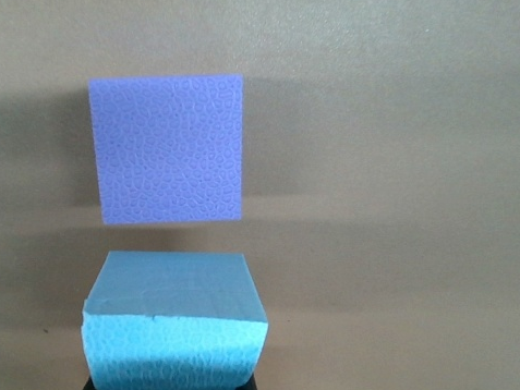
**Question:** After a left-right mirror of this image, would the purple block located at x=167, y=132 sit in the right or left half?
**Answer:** right

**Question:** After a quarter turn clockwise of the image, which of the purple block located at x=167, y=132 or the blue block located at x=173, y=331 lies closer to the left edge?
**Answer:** the blue block

